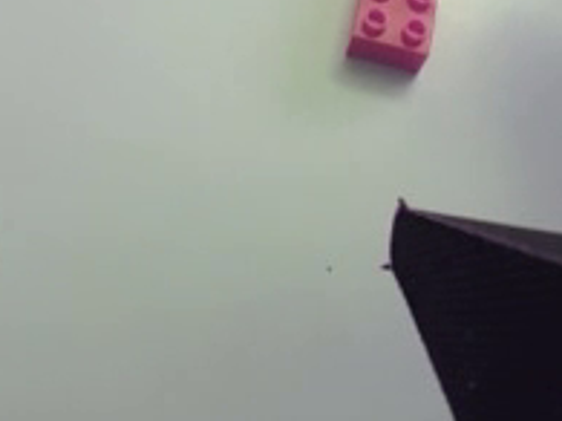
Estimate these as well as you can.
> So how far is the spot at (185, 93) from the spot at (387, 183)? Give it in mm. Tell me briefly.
The straight-line distance between the spot at (185, 93) and the spot at (387, 183) is 87 millimeters.
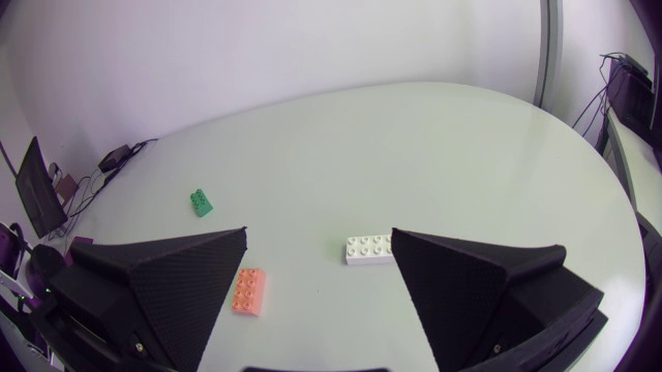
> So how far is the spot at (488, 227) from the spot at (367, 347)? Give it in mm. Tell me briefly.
The straight-line distance between the spot at (488, 227) and the spot at (367, 347) is 220 millimeters.
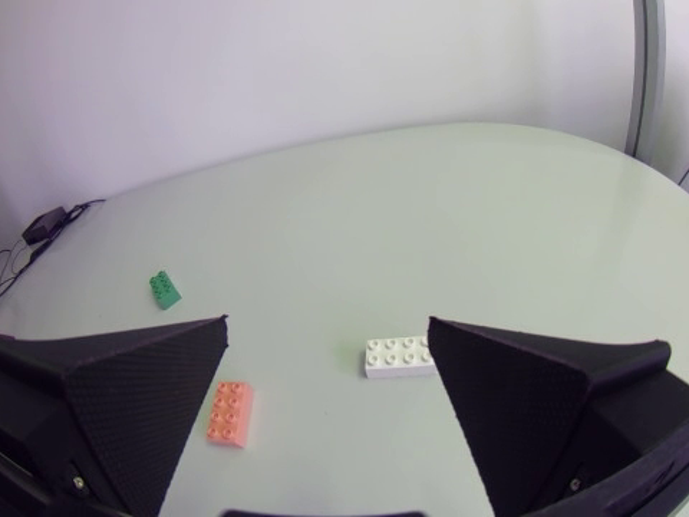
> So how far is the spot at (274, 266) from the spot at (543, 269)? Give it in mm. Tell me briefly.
The straight-line distance between the spot at (274, 266) and the spot at (543, 269) is 338 millimeters.
